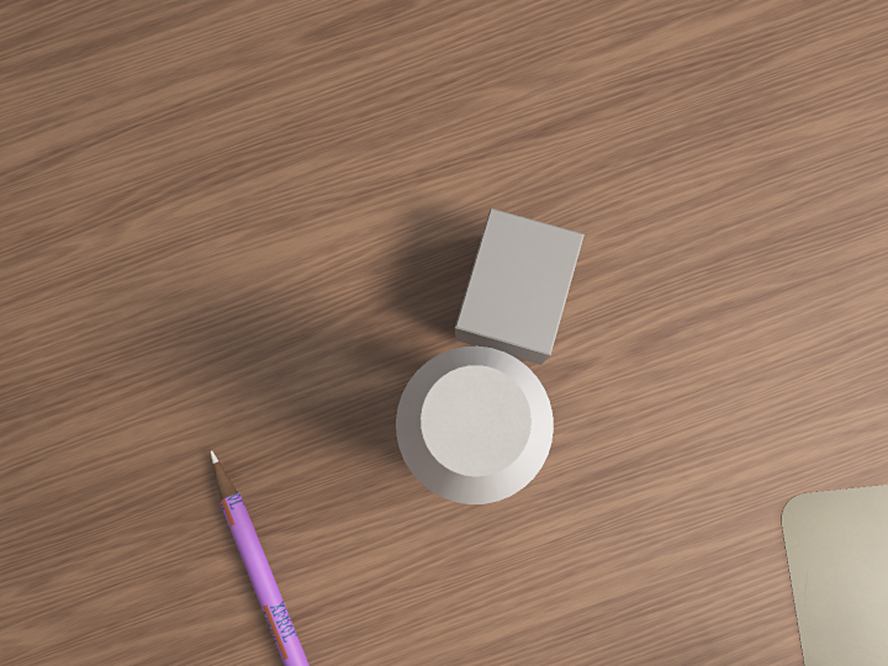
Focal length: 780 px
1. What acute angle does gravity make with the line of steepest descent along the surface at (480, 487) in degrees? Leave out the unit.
24
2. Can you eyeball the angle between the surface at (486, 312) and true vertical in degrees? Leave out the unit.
90
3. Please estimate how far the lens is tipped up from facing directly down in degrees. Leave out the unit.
8
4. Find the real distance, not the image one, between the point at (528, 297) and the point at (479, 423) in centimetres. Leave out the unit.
11.4
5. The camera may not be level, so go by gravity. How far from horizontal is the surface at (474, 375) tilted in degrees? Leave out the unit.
0
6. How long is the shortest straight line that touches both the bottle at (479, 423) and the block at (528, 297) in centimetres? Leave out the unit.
1.1
